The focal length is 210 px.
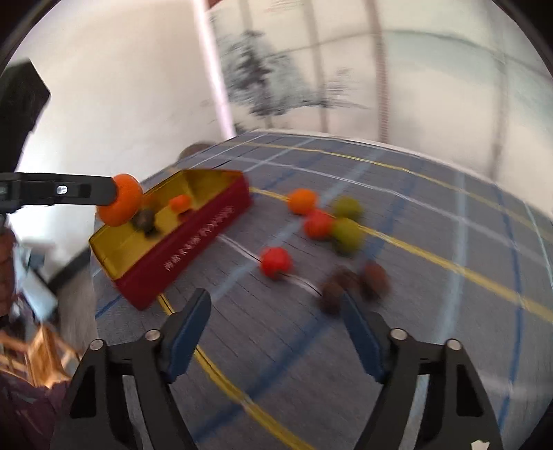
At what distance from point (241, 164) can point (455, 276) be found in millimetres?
472

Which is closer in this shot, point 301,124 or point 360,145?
point 360,145

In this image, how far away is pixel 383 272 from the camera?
166mm

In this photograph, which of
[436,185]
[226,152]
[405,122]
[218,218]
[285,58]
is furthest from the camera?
[285,58]

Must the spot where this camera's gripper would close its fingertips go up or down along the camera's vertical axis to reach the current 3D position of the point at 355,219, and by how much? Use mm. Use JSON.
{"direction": "up", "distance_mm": 55}

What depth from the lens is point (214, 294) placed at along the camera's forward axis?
0.207 m

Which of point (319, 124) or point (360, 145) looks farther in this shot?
point (319, 124)

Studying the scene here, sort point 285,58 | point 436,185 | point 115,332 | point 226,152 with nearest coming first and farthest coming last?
point 115,332
point 436,185
point 226,152
point 285,58

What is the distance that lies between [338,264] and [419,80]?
82.1 cm

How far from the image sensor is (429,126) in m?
0.582

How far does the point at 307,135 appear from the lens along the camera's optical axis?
0.615 meters

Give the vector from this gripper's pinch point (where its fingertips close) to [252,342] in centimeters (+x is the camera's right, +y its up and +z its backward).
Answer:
(-2.0, -5.3, -3.3)

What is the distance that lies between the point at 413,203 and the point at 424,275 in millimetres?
141

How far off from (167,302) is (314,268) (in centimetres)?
16.4

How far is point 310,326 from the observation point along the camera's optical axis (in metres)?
0.166

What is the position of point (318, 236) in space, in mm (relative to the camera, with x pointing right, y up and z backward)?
(49, -2, -236)

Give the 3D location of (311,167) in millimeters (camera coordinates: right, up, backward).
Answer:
(74, 138, -413)

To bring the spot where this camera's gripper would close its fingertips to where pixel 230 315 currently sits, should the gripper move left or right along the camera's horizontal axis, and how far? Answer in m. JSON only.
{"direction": "left", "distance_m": 0.043}

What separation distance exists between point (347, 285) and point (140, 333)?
211 mm

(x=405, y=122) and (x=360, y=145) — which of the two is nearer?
(x=360, y=145)

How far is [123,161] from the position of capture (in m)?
1.335

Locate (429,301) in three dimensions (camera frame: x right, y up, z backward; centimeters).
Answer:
(14.7, -6.3, -15.6)

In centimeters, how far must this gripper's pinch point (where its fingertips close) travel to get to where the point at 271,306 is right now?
6.5

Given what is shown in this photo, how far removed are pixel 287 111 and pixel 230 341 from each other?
1.471 m

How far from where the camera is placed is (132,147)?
1343 millimetres

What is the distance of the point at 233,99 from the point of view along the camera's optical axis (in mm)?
1557

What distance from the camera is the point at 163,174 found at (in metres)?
0.567
